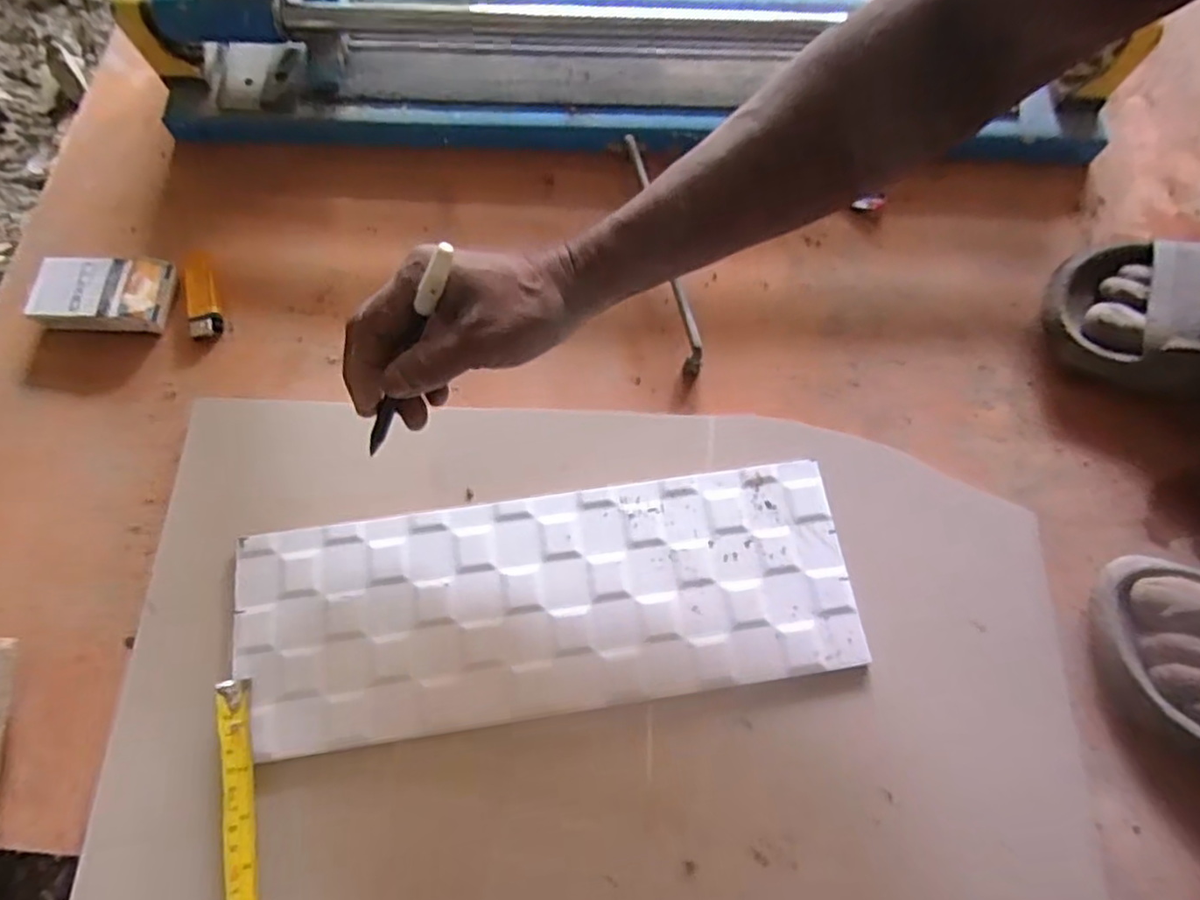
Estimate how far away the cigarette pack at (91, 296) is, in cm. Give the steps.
Opposite edges: (29, 292), (173, 298)
True span ≈ 11.1 cm
Span in the image = sqrt((173 - 29)^2 + (298 - 292)^2) = 144 px
Focal length ≈ 680 px
Distance = focal length * true span / span in the image = 680 * 11.1 / 144 = 52.4 cm
